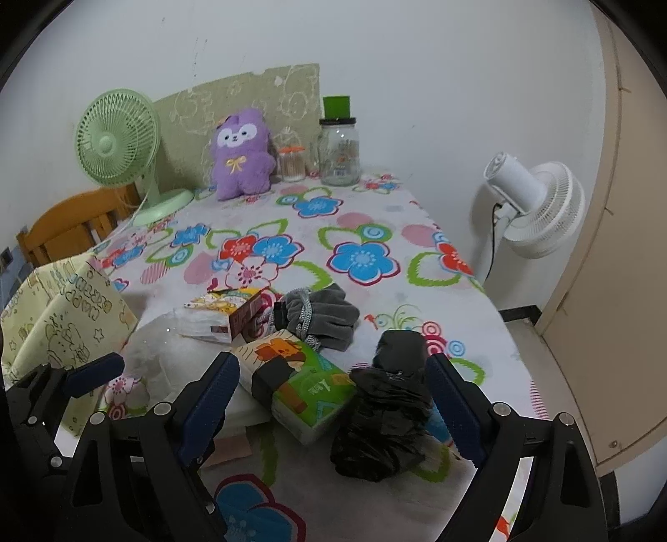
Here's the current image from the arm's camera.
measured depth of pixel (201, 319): 16.6 centimeters
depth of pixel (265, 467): 12.9 centimeters
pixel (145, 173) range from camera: 42.9 centimeters
